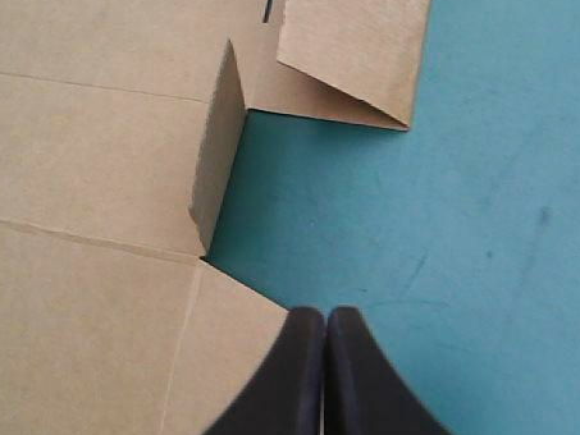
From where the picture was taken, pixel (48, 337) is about 391 millimeters away.
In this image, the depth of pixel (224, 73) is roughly 328 millimeters.
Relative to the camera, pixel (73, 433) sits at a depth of 374 millimeters.
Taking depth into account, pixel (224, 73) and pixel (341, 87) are 64 millimeters apart.
